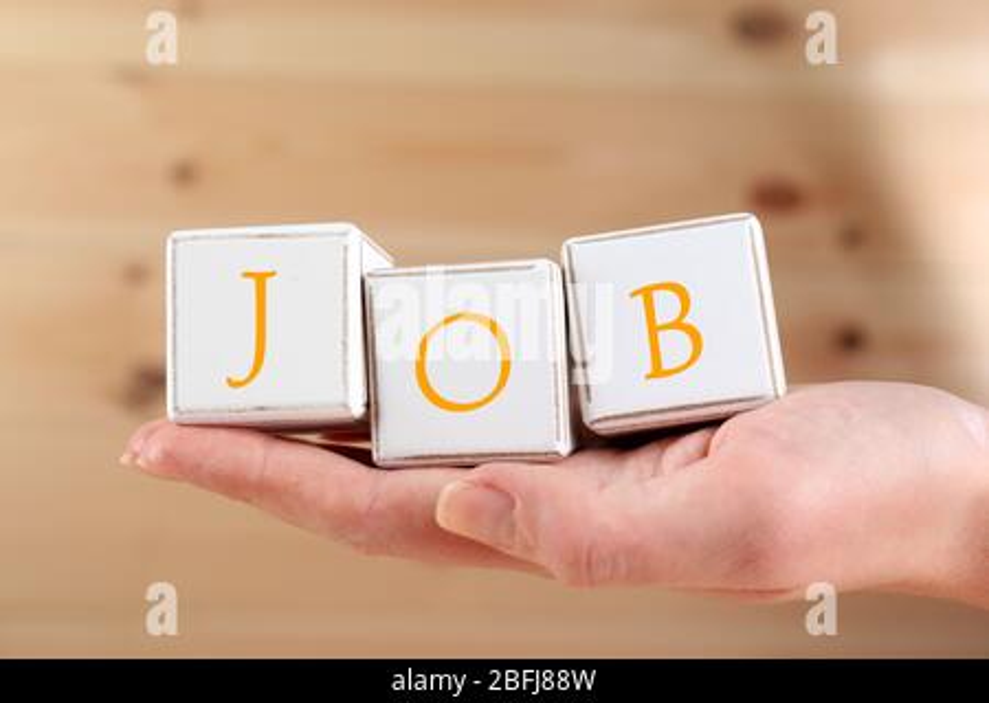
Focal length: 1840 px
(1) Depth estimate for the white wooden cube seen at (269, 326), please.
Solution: 38.6cm
